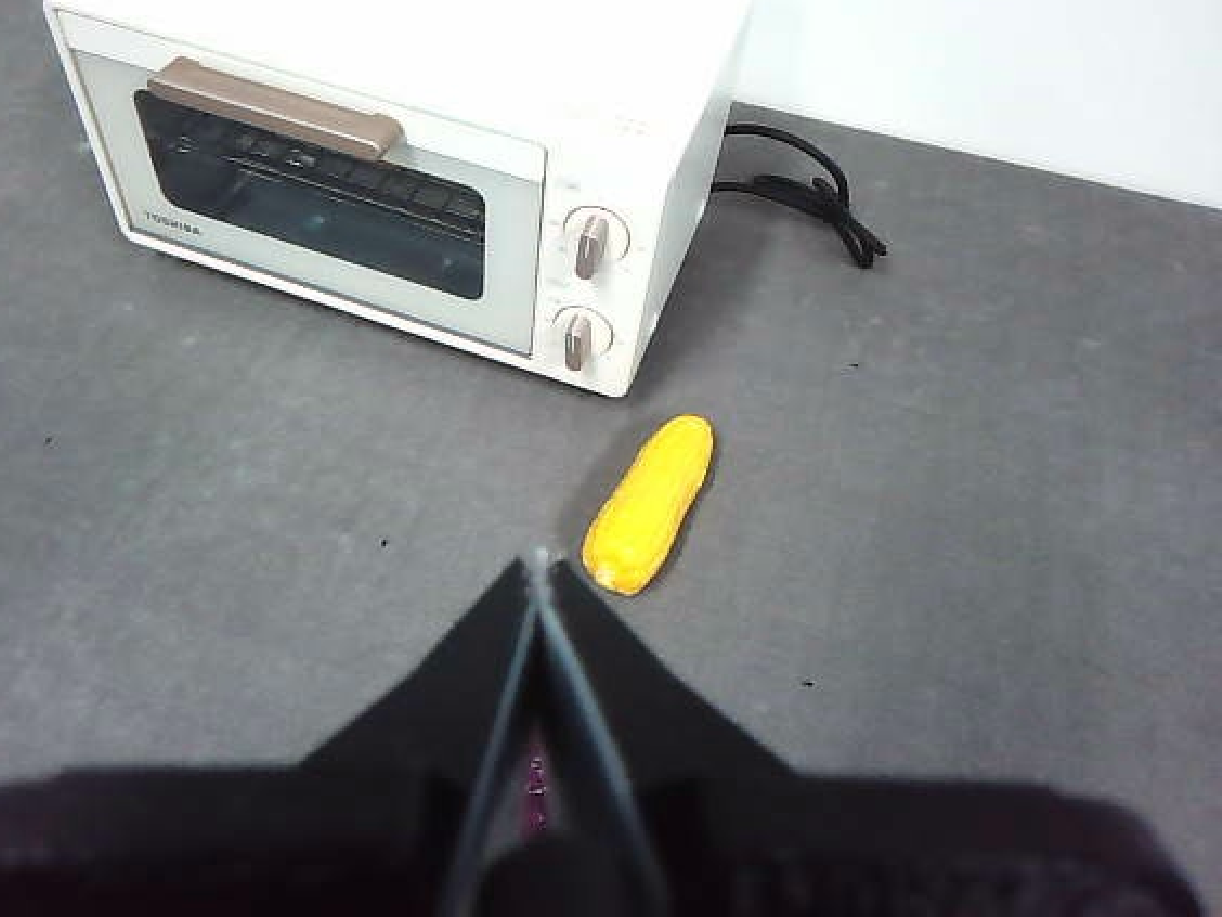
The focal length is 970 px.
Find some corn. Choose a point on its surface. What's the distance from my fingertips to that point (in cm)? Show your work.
Where the fingertips would meet: pixel (545, 581), depth: about 13.4 cm
Corn: pixel (638, 525), depth: about 53.7 cm
Forward = object depth - fingertip depth = 53.7 - 13.4 = 40.3 cm
Right of the fingertips: about 5.1 cm
Down from the fingertips: about 4.7 cm
Distance = sqrt(forward^2 + right^2 + down^2) = sqrt(40.3^2 + 5.1^2 + 4.7^2) = 40.9 cm
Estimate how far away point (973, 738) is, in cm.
51.9
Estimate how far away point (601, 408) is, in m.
0.641
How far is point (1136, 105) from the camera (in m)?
0.791
